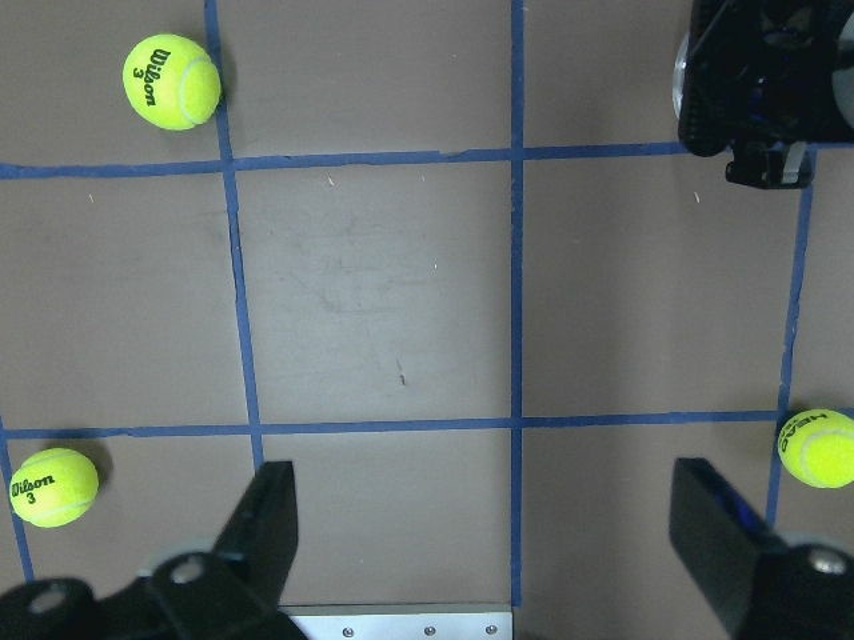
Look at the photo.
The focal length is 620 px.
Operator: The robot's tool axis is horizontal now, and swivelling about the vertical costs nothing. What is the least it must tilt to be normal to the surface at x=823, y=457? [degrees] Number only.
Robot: 69
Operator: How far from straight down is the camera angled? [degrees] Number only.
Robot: 14
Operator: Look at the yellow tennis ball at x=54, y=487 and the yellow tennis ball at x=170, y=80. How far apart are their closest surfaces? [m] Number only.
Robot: 0.30
